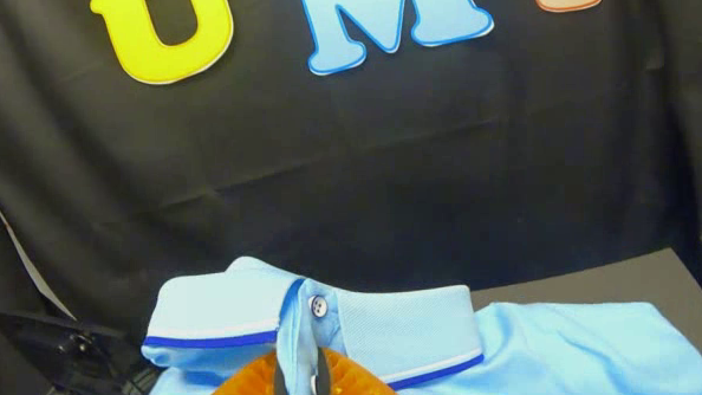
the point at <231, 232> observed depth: 0.836 m.
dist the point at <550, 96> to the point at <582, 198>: 0.266 m.
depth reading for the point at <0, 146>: 0.637 m.
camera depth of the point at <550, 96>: 0.652 m.
